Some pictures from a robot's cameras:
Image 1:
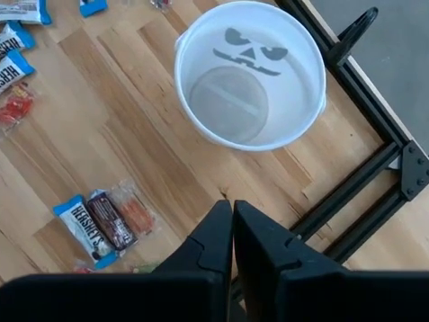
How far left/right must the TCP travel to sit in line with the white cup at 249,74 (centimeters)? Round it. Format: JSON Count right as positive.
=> {"right_cm": 4}
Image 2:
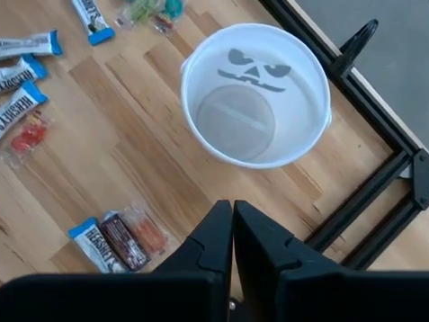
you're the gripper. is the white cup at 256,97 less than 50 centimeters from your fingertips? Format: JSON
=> {"estimate": true}
